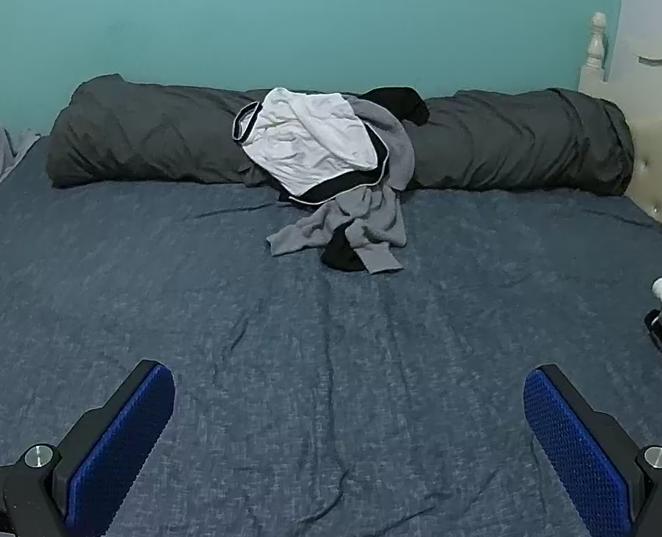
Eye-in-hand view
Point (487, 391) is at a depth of 0.597 m.
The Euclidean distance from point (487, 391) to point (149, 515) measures 0.493 m.
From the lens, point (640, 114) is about 0.990 m away.
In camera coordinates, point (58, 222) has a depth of 0.874 m.
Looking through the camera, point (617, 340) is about 0.664 m away.
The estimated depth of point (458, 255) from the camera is 0.895 m.
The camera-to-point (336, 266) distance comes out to 0.832 m.
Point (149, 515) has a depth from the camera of 0.401 m.
